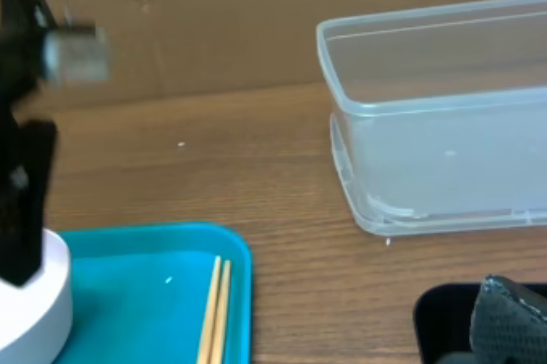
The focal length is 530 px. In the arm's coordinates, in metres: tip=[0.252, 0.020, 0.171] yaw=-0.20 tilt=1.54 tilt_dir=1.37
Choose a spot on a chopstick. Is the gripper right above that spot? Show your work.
Chopstick: pixel (216, 316)
Spot straight below the gripper: below the picture
Gap right in the picture ≈ -0.030 m
Gap up in the picture ≈ 0.162 m
Picture right, in the arm's axes = (cos(yaw), sin(yaw)) = (cos(-0.20), sin(-0.20)) = (0.980, -0.199)
Picture up, in the arm's axes = (-sin(yaw), cos(yaw)) = (0.199, 0.980)
Move = gap right × picture right + gap up × picture up = -0.030 × (0.980, -0.199) + 0.162 × (0.199, 0.980) = (0.003, 0.165) m
Target = tip + move = (0.252, 0.020) + (0.003, 0.165) = (0.255, 0.185) m
Length of the move = √(0.003² + 0.165²) = 0.165 m
Lined up (within 0.02 m)? 0.165 ≥ 0.02, so no
